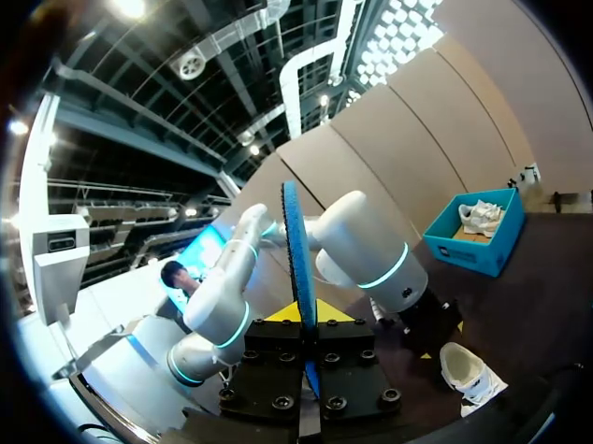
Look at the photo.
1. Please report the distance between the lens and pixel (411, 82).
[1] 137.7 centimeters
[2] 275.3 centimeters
[1] 137.7 centimeters
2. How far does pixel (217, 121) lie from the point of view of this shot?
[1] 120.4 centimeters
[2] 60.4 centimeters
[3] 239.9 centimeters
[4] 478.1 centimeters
[4] 478.1 centimeters
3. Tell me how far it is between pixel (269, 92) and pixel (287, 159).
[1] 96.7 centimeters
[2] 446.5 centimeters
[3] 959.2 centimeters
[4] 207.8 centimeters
[2] 446.5 centimeters
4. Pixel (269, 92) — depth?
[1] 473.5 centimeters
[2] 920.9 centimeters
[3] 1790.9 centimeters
[1] 473.5 centimeters
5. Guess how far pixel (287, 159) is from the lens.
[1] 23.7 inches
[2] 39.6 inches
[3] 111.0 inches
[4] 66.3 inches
[4] 66.3 inches
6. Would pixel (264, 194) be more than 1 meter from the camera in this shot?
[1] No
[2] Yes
[2] Yes
